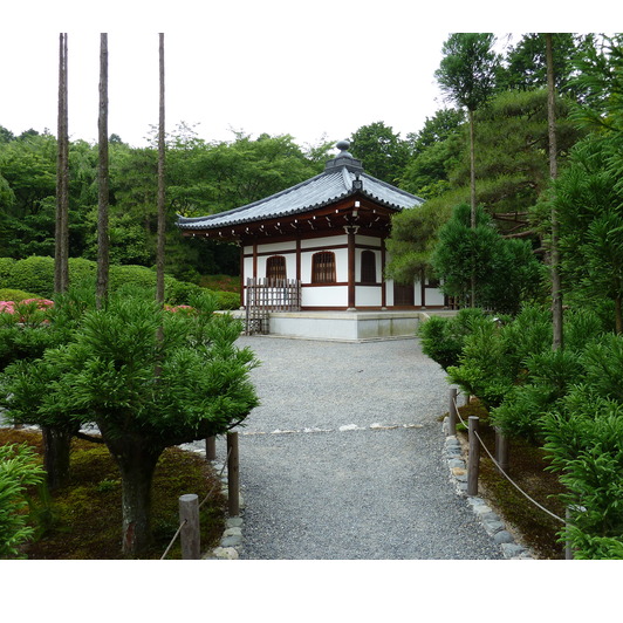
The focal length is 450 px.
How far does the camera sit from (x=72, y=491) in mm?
2640

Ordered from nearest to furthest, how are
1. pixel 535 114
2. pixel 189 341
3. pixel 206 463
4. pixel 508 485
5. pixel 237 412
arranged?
1. pixel 237 412
2. pixel 189 341
3. pixel 508 485
4. pixel 206 463
5. pixel 535 114

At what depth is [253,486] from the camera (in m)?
2.79

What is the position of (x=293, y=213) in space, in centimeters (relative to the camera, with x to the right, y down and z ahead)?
(-37, -200, 906)

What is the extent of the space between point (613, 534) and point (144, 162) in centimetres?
1424

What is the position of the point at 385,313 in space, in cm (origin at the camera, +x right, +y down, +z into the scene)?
(150, 3, 895)

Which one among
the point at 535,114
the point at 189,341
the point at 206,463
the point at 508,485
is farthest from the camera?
the point at 535,114

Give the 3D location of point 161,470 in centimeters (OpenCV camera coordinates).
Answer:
(-97, 102, 295)

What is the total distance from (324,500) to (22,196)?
44.7 feet

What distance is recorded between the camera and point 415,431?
12.0 feet

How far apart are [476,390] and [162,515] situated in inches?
73.5

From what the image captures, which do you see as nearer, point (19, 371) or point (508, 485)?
point (19, 371)

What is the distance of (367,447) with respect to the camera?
3.34 meters

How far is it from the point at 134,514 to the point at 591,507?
177 centimetres

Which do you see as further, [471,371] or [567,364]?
[471,371]

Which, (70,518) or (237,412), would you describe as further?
(70,518)

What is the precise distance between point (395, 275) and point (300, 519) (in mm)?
5478

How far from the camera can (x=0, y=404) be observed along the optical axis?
2086mm

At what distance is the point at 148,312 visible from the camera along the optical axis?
1615mm

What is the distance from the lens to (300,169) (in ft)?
50.8

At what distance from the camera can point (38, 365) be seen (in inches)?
82.5

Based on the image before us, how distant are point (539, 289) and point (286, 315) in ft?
19.7

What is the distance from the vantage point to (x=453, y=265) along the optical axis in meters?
3.97
